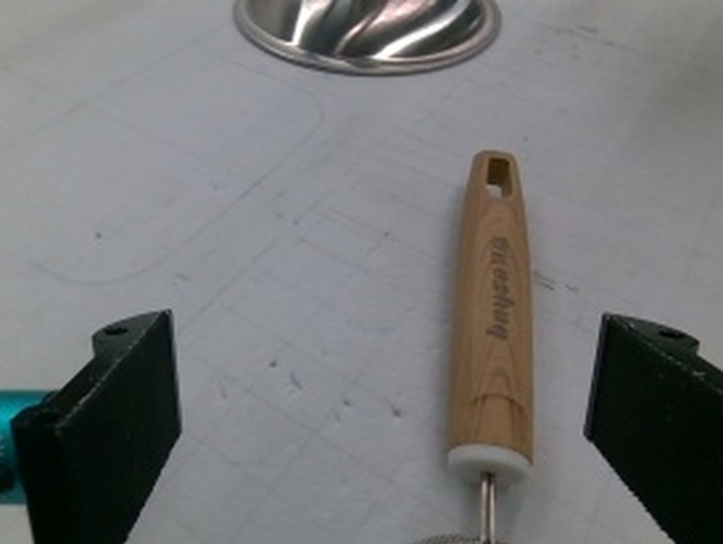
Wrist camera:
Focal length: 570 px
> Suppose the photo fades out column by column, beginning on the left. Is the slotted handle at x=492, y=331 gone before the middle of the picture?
no
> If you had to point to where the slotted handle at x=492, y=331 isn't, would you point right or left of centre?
left
